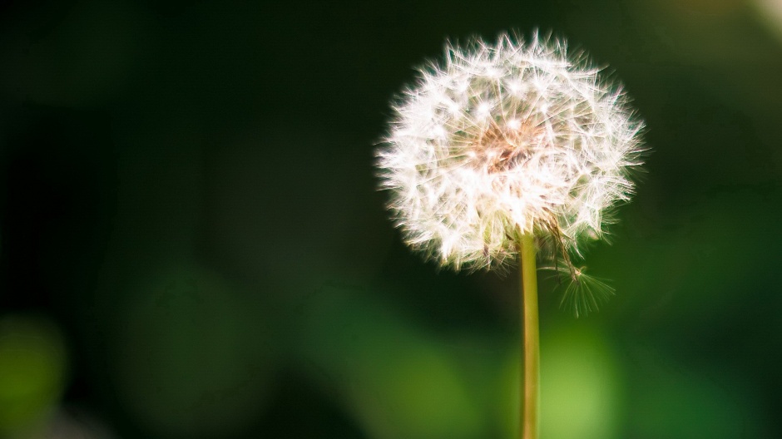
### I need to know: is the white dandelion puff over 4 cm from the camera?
Yes.

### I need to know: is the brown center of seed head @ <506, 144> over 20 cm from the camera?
No.

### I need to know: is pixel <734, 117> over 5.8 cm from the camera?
Yes.

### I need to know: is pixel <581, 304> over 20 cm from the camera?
No.

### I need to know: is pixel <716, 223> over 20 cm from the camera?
No.

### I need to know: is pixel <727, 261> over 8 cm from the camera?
Yes.

